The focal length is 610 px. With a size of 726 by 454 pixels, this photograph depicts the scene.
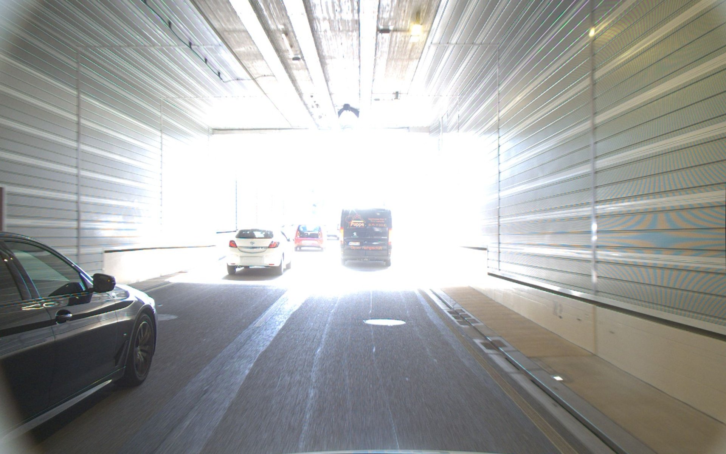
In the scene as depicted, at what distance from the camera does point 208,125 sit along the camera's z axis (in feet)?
72.5

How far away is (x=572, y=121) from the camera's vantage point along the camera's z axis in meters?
8.10

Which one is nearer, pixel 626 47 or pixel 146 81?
pixel 626 47

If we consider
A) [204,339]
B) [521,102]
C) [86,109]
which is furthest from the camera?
[86,109]

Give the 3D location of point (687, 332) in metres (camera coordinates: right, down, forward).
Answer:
(2.80, 0.91, 5.35)

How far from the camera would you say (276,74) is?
14.4m

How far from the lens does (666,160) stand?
18.7ft

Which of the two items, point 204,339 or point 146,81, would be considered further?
point 146,81

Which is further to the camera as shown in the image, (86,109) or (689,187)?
(86,109)

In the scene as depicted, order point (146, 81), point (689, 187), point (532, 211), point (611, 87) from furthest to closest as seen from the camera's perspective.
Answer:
point (146, 81) → point (532, 211) → point (611, 87) → point (689, 187)

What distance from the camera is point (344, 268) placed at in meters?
22.0

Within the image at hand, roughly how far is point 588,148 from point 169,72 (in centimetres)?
1041

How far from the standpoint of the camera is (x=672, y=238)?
5.58m

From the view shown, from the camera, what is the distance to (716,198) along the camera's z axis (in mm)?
4913

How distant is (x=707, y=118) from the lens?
506 cm

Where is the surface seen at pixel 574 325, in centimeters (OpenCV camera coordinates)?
(272, 129, 807)

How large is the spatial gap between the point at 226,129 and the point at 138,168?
7.87 metres

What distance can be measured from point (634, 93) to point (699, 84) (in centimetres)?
120

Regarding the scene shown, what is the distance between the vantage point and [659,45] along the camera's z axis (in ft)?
19.1

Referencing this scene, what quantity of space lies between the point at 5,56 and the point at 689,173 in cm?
991

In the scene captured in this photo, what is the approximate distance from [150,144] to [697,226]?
1422 cm

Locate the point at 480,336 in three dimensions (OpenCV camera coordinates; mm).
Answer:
(1619, 1571, 8865)

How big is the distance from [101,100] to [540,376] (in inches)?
438
